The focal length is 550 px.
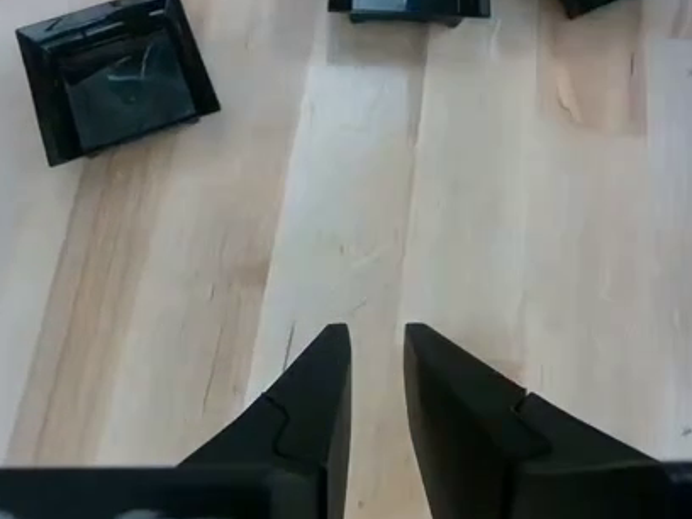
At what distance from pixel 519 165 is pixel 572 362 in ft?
0.24

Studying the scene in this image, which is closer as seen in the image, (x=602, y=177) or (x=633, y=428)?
(x=633, y=428)

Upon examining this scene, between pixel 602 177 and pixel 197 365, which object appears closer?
pixel 197 365

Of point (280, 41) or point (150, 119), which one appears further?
point (280, 41)

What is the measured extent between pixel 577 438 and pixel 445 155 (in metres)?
0.16

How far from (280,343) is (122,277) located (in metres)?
0.06

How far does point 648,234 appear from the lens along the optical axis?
0.20 meters

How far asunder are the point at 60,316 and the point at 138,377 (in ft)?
0.12

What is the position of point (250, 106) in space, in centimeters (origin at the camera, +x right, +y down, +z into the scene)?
(-3.8, -6.0, 21.5)

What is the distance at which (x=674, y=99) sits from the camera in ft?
0.72

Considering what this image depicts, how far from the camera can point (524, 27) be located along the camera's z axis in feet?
0.75

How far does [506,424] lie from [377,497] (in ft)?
0.39

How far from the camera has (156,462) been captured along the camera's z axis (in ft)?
0.57

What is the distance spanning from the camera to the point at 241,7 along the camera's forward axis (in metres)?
0.23

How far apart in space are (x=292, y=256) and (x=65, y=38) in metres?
0.12

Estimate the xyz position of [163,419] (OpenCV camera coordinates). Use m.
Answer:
(-0.060, 0.053, 0.179)

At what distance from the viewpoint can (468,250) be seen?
19.9 cm

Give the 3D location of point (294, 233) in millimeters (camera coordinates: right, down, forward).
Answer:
(-19, -9, 200)

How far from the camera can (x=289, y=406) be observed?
0.07 metres

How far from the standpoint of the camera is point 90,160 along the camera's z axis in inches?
8.15

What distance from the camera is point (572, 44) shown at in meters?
0.23

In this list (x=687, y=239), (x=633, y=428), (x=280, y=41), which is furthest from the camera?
(x=280, y=41)

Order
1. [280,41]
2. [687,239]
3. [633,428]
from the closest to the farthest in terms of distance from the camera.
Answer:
1. [633,428]
2. [687,239]
3. [280,41]
